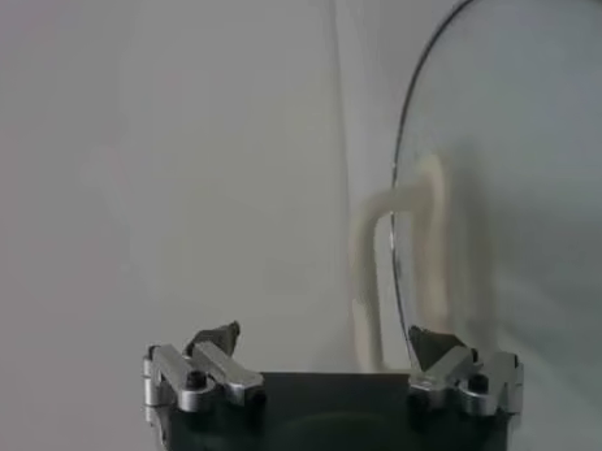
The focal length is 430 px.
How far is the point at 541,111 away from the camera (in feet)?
0.568

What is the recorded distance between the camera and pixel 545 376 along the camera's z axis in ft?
0.623

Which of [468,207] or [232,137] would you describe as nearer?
[468,207]

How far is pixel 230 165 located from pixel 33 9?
315 mm

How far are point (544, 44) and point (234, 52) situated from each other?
0.465 m

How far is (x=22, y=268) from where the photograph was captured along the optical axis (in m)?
0.590

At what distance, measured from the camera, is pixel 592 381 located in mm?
161

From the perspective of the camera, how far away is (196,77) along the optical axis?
0.567 m

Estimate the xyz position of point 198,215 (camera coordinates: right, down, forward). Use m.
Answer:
(-0.141, -0.014, 0.591)

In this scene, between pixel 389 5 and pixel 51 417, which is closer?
pixel 389 5

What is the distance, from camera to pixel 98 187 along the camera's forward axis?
1.904 ft

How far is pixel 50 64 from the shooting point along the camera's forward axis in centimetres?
55.7

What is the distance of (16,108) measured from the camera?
562mm

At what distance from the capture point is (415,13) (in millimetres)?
287

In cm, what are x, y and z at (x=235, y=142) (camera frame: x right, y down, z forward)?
(-8.8, -11.2, 58.0)

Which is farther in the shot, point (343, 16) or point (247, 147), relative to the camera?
point (247, 147)

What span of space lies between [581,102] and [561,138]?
0.017 m

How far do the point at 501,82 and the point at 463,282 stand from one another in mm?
129

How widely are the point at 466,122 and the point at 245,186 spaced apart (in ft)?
1.281

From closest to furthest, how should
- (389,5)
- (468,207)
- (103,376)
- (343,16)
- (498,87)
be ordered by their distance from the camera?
(498,87)
(468,207)
(389,5)
(343,16)
(103,376)

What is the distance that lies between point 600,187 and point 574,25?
59mm

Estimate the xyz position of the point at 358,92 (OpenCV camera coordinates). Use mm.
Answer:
(63, -145, 467)

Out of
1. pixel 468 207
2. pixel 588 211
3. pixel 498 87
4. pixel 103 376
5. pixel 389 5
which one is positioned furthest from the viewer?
pixel 103 376
